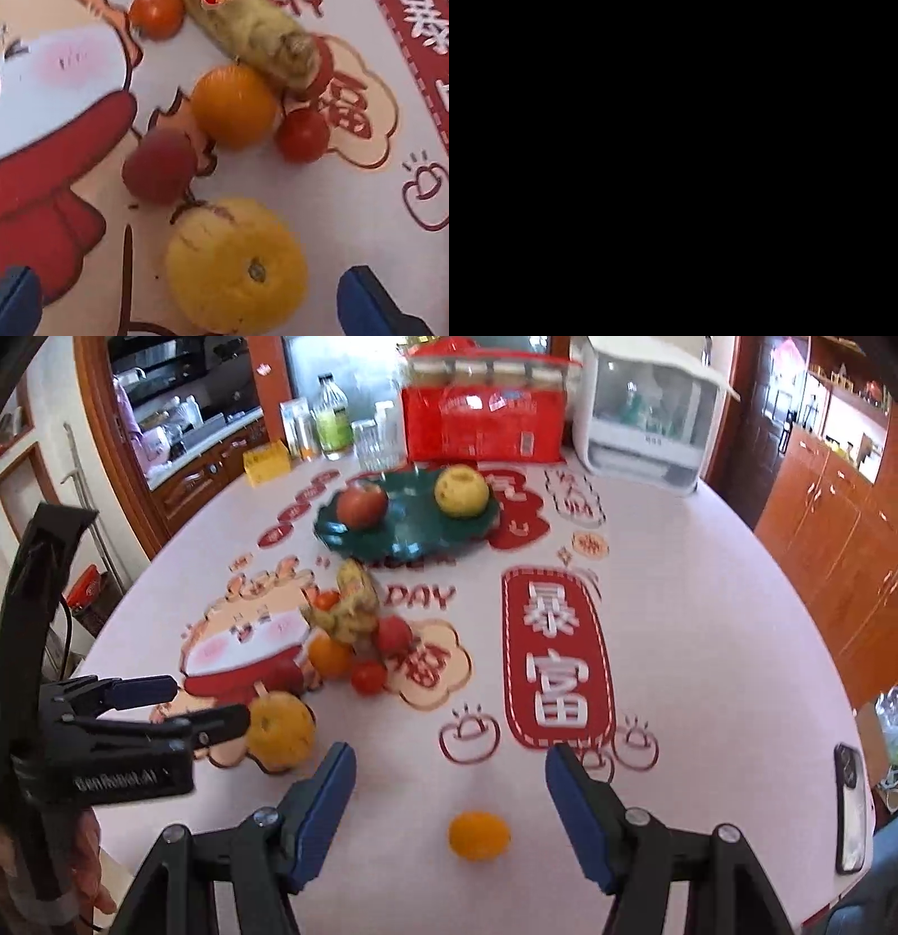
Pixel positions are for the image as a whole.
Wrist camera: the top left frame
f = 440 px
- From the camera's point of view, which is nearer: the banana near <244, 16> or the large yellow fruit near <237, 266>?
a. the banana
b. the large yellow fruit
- b
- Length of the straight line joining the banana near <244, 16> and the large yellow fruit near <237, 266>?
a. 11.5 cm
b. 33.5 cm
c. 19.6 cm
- a
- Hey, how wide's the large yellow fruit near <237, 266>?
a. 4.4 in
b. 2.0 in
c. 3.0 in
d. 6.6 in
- b
